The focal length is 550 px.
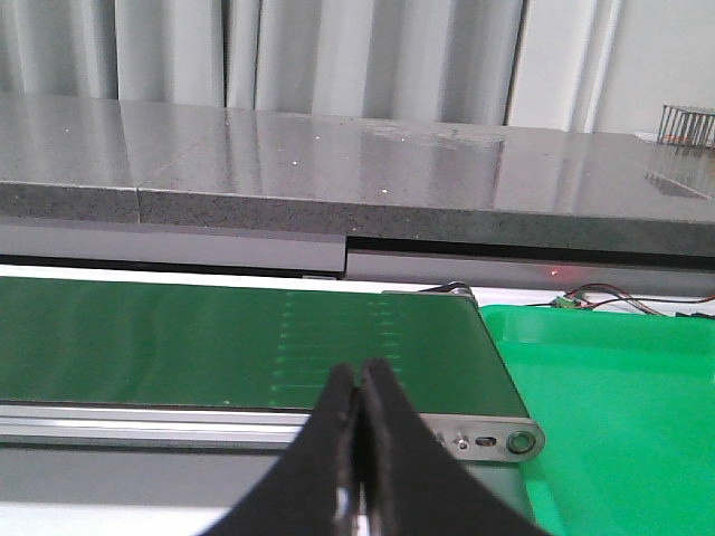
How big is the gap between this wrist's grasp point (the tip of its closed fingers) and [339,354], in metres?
0.250

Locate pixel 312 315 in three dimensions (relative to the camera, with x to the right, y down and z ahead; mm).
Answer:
(-31, 45, 410)

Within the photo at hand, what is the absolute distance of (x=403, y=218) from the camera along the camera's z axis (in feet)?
1.969

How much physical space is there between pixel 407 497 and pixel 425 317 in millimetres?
354

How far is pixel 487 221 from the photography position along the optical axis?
60.2cm

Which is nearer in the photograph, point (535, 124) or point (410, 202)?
point (410, 202)

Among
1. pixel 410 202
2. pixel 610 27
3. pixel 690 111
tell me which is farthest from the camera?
pixel 610 27

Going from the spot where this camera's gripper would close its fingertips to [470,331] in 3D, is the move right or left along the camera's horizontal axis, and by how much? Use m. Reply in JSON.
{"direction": "right", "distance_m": 0.083}

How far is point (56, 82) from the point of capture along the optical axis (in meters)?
1.171

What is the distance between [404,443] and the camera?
3.18 inches

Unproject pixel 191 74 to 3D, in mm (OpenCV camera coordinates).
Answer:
(-341, -379, 1161)

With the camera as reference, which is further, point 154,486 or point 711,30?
point 711,30

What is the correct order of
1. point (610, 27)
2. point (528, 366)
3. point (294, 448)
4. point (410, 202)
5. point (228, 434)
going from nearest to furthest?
point (294, 448), point (228, 434), point (528, 366), point (410, 202), point (610, 27)

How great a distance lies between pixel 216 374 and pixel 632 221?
48.7cm

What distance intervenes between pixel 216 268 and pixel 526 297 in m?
0.355

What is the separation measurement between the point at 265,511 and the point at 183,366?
292 millimetres

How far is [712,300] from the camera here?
642mm

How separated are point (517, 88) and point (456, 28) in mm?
186

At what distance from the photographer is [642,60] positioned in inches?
45.48

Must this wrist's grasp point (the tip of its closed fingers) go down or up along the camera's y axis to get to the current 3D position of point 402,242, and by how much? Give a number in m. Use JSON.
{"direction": "up", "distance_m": 0.046}

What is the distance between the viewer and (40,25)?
3.702 feet

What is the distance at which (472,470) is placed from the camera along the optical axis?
1.067ft

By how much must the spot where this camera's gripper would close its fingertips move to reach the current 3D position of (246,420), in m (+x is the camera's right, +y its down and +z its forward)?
(-0.063, 0.060, 0.191)

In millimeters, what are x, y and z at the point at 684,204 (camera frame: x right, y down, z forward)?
(400, -61, 673)

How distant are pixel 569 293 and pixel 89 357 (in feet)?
1.555

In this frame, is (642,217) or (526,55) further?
(526,55)

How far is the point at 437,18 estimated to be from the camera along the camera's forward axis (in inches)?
44.49
